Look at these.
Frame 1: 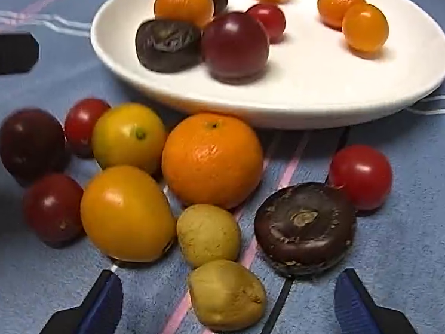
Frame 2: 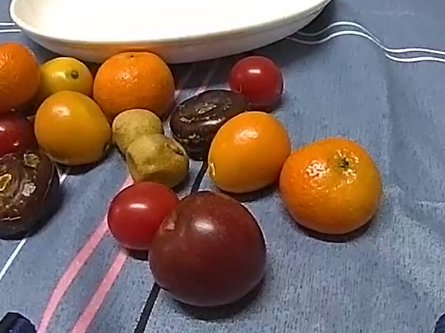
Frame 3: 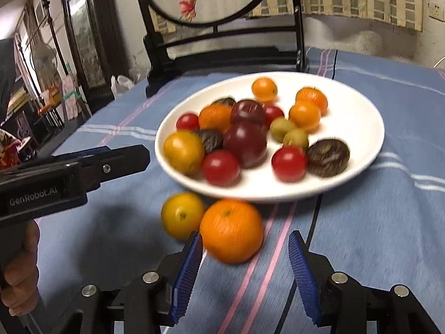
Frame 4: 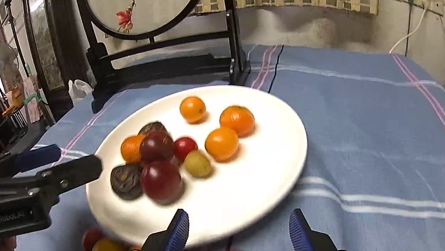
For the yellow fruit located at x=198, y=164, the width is 3.1 centimeters.
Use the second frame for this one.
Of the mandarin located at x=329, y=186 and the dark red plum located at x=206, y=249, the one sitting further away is the mandarin.
